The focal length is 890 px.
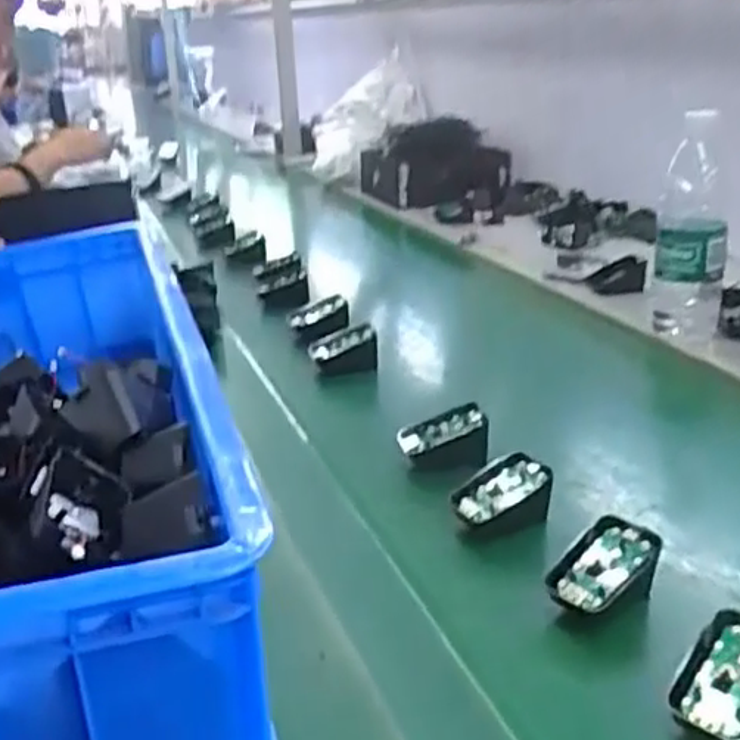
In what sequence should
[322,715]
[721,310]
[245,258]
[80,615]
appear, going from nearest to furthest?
1. [80,615]
2. [322,715]
3. [721,310]
4. [245,258]

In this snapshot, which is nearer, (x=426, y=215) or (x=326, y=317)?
(x=326, y=317)

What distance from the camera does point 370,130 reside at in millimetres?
2071

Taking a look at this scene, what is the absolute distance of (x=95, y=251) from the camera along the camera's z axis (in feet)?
2.93

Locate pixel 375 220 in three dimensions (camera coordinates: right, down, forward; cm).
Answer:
(1.0, -28.9, 170.2)

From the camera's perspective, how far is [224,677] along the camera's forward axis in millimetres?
372

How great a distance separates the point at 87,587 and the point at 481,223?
4.157 ft

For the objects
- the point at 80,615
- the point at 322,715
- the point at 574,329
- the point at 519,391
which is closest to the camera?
the point at 80,615

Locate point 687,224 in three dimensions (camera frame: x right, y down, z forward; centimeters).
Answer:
(32.4, -14.9, 91.1)

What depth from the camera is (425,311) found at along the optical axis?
5.382ft

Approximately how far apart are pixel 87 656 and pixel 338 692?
176 mm

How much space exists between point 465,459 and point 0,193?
130.4 centimetres

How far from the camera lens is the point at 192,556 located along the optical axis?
0.34 metres

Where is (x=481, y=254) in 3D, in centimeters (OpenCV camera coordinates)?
(18.0, -18.8, 143.7)

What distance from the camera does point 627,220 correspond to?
1390 millimetres

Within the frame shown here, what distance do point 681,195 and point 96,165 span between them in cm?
146.6

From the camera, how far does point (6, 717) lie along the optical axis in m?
0.35

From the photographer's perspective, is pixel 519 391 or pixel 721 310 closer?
pixel 721 310

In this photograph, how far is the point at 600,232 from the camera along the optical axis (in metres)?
1.40

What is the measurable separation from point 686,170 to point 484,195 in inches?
28.89

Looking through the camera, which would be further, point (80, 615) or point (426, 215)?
point (426, 215)

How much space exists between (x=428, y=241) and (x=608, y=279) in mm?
497

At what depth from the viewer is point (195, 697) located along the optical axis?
0.37m
